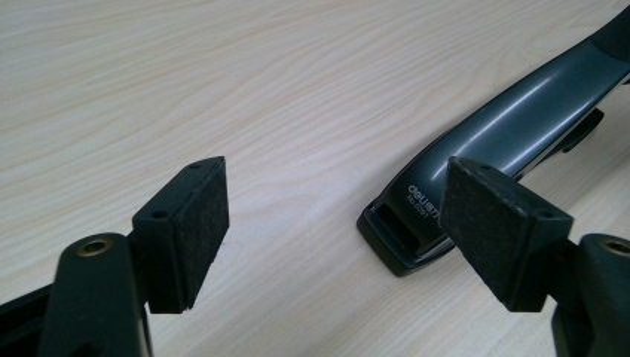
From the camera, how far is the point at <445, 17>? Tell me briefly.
I'd say 34.5 cm.
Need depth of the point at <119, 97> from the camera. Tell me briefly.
Estimated at 25.5 cm.
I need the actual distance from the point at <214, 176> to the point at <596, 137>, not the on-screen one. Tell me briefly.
31.7 cm or so.
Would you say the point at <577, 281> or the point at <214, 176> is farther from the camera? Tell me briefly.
Probably the point at <214, 176>.
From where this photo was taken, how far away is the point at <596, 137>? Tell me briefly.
The point at <596, 137> sits about 26.6 cm away.
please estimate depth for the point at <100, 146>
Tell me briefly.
I'd say 22.9 cm.
